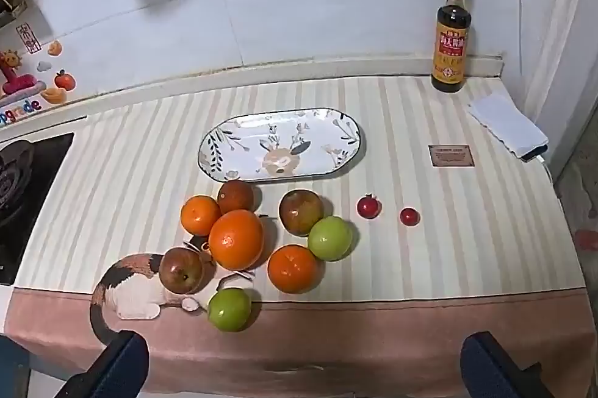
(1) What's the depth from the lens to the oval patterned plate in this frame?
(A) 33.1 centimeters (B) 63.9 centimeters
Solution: B
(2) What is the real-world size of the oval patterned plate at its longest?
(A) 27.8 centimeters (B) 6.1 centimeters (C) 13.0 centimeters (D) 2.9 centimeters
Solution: A
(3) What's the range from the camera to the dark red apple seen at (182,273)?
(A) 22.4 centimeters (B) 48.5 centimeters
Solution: B
